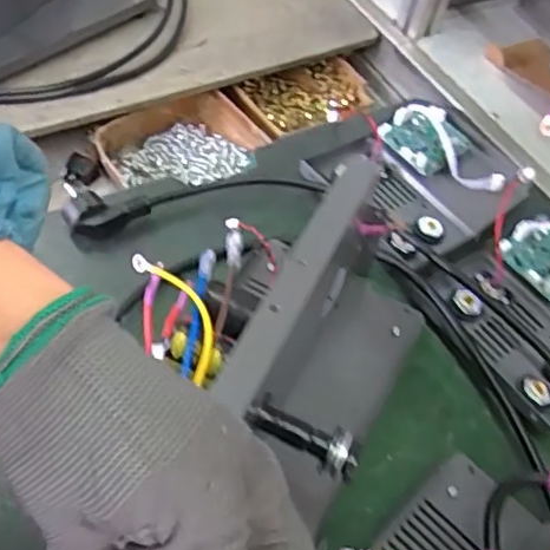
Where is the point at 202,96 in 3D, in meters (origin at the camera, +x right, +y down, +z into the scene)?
(-0.084, -0.208, 0.779)

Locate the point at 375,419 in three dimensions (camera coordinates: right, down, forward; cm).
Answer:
(7.9, 11.3, 51.7)

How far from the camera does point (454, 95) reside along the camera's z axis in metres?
0.788

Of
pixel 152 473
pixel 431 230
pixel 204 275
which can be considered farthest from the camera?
pixel 431 230

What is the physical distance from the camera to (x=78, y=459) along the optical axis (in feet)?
0.641

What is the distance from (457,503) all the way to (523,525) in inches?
1.80

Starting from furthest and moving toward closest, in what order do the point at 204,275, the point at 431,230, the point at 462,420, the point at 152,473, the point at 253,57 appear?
the point at 253,57 > the point at 431,230 > the point at 462,420 > the point at 204,275 > the point at 152,473

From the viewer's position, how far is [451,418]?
523 mm

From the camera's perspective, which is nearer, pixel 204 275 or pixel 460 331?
pixel 204 275

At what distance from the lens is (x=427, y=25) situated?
33.07 inches

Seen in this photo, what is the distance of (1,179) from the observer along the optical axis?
239 millimetres

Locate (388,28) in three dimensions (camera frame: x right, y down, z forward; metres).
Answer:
(0.145, -0.312, 0.853)

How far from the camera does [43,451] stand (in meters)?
0.199

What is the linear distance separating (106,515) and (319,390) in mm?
342

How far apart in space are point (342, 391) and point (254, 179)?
219 mm

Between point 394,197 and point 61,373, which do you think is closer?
point 61,373

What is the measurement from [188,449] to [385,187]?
49.8 cm

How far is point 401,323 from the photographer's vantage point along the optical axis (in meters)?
0.555

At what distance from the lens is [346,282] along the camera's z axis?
569 mm

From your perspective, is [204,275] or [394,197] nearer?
[204,275]

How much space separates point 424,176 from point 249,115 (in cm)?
24.1

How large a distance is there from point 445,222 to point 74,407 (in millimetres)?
490

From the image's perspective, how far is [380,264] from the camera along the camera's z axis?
595mm
